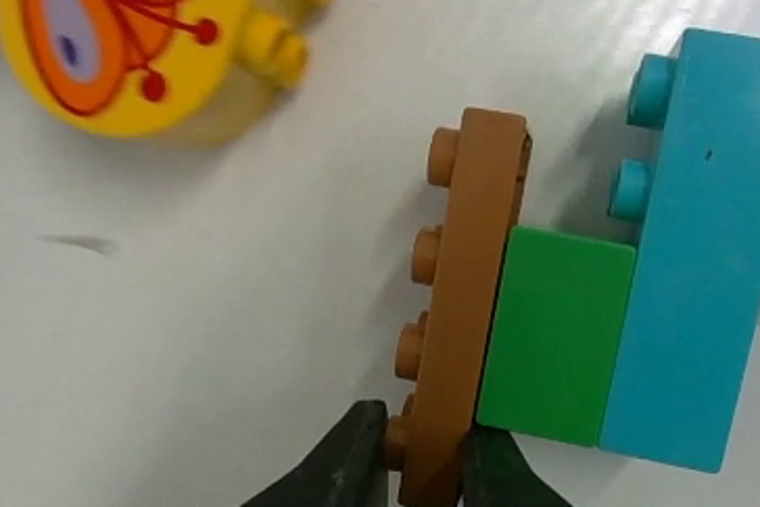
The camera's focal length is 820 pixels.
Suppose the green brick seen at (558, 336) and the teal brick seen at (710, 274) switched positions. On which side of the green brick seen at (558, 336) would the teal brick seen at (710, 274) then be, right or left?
left
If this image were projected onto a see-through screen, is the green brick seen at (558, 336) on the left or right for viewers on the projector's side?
right
